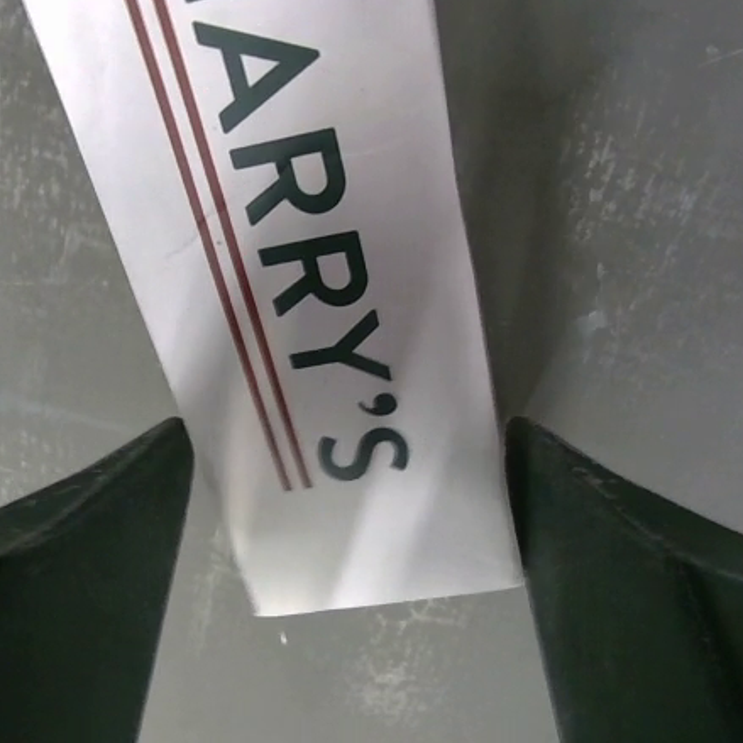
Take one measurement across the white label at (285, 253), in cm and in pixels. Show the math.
Actual size ≈ 5.4 cm
Opposite edges: (130, 278), (461, 227)
Size in pixels = sqrt((461 - 130)^2 + (278 - 227)^2) = 335 px
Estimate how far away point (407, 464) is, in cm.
12.0
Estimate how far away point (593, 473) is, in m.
0.110
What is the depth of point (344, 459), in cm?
12.0
